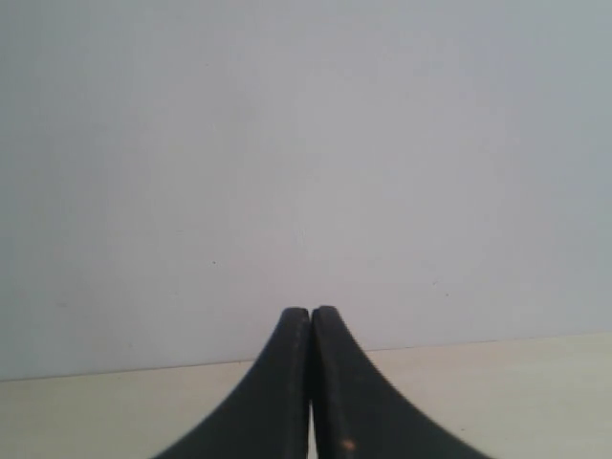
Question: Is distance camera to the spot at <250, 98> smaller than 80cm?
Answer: yep

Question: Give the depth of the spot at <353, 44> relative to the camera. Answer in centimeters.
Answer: 50.4cm

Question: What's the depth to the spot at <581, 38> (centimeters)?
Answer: 48.7cm

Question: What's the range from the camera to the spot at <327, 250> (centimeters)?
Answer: 61.0cm

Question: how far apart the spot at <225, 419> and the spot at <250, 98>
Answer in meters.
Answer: 0.493m

